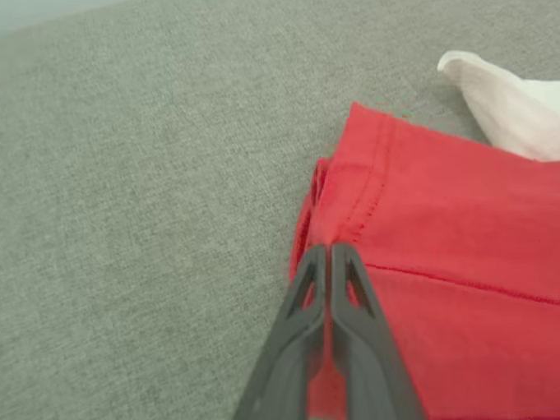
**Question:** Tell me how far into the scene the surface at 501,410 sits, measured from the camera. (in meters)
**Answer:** about 0.106 meters

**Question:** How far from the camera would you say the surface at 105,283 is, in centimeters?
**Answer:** about 14.6 centimeters

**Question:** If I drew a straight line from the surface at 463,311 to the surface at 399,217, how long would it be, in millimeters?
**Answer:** about 38 millimeters

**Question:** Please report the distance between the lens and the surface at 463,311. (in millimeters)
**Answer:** about 119 millimeters

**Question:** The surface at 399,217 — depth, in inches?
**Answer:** about 5.3 inches

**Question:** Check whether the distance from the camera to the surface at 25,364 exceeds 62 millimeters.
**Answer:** yep

